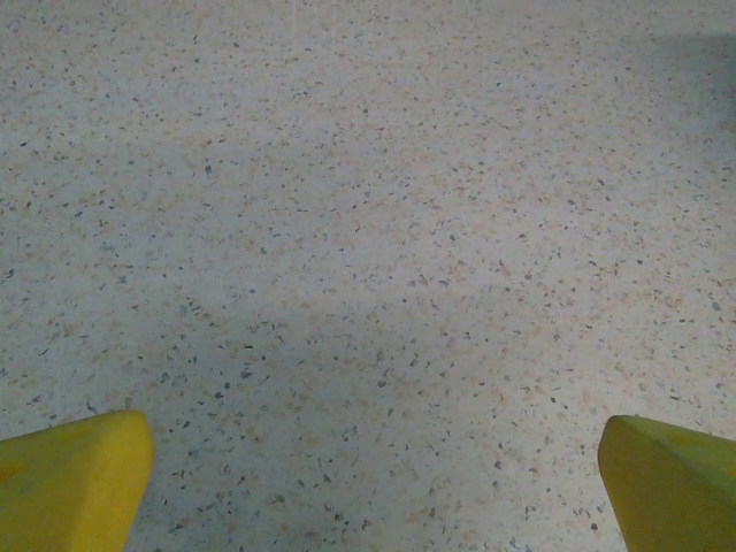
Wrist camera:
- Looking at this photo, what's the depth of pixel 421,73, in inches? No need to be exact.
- about 11 inches
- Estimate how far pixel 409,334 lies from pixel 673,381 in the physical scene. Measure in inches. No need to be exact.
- about 5 inches
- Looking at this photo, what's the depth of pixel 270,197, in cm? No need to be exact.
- about 22 centimetres
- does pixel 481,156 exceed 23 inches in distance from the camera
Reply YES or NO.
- NO
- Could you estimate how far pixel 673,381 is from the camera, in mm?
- about 190 millimetres
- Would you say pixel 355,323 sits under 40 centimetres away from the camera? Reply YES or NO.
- YES
